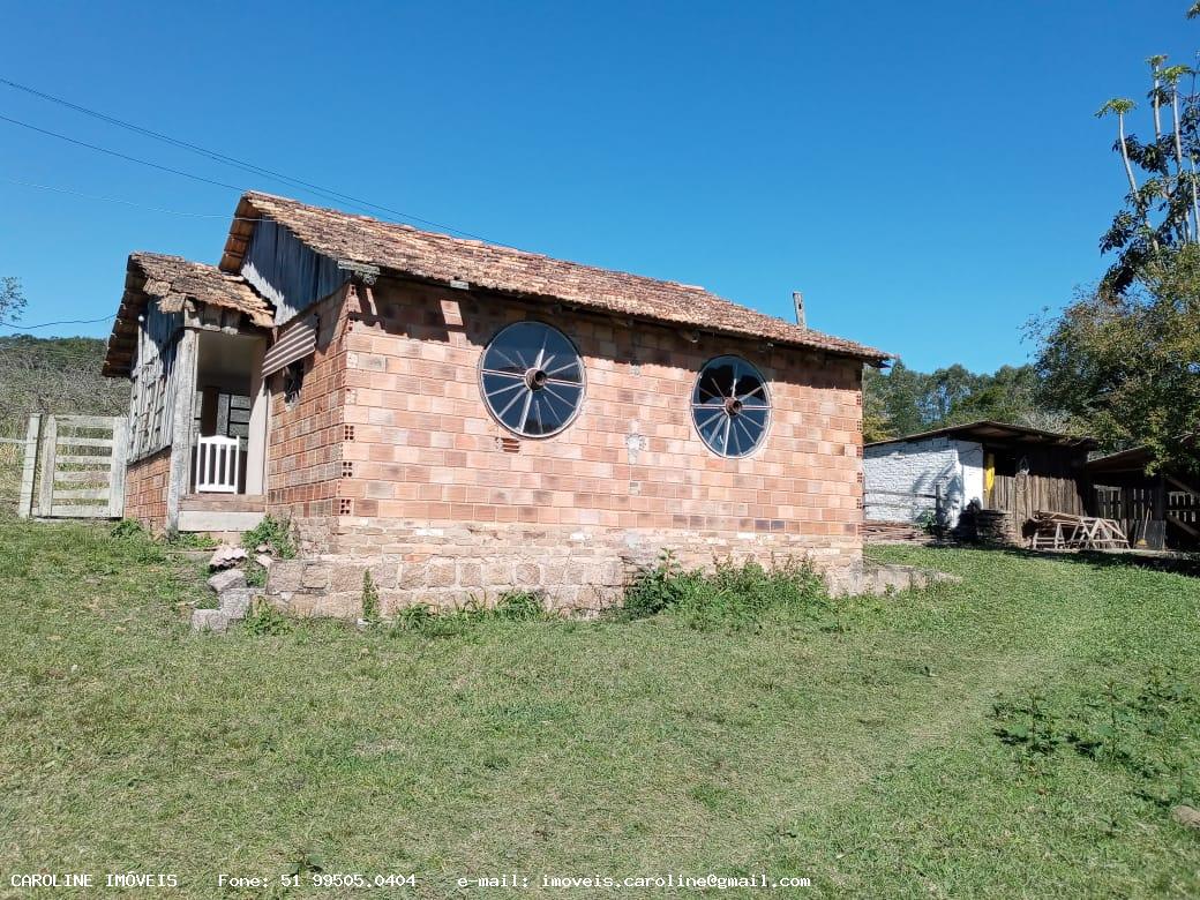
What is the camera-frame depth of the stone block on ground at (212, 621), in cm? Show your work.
Opposite edges: (190, 619), (229, 621)
Physical size parallel to the image plane ~ 38.0 cm
Size in the image = sqrt((229 - 190)**2 + (621 - 619)**2) = 39 px
Focal length ~ 870 px
Distance from the camera = focal length * physical size / size in the image = 870 * 38.0 / 39 = 847.7 cm
